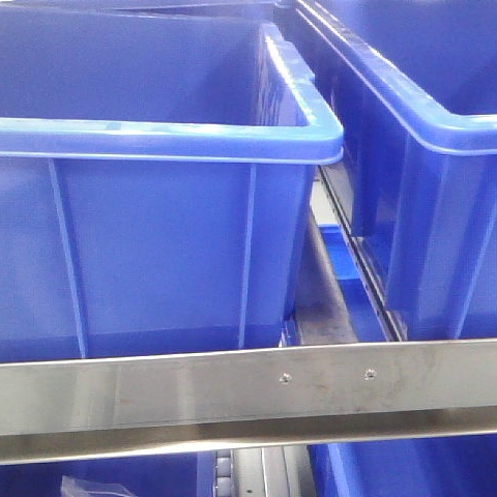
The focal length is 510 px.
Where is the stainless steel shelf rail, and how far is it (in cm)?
(41, 410), 34.3 cm
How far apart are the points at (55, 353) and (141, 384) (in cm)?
6.0
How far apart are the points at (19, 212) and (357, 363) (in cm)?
22.8
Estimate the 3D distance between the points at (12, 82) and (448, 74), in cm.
55.7
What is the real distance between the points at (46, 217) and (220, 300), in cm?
11.4
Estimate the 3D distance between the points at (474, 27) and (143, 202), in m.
0.602
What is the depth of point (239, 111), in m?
0.586
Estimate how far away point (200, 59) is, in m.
0.553
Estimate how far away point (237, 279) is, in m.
0.314
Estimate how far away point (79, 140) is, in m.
0.241
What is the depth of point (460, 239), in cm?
30.7
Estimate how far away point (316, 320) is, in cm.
35.4
